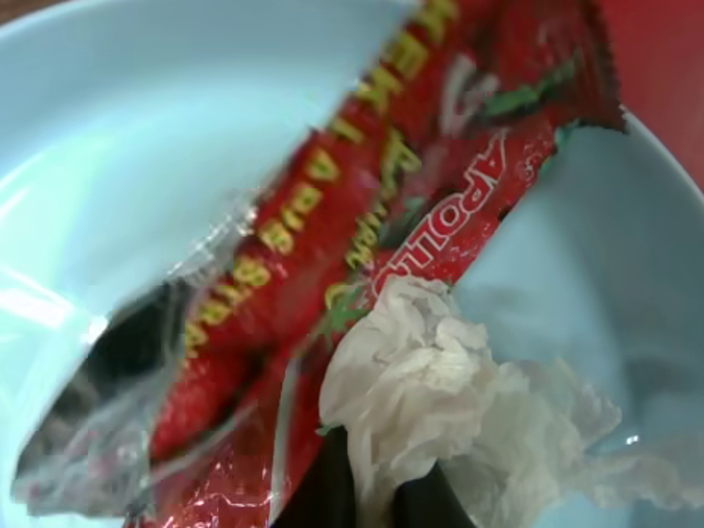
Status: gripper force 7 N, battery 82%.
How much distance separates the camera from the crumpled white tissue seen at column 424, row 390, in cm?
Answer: The crumpled white tissue seen at column 424, row 390 sits about 8.8 cm away.
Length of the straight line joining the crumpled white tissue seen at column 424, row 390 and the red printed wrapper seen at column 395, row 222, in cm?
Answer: Approximately 3.1 cm.
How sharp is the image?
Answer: The image is somewhat soft and blurry.
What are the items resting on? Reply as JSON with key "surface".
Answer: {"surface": "pale blue plate"}
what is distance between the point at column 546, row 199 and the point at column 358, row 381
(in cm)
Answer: Straight line: 4.9 cm.
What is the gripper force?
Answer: The gripper force is 7 N.
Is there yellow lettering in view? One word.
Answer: Yes
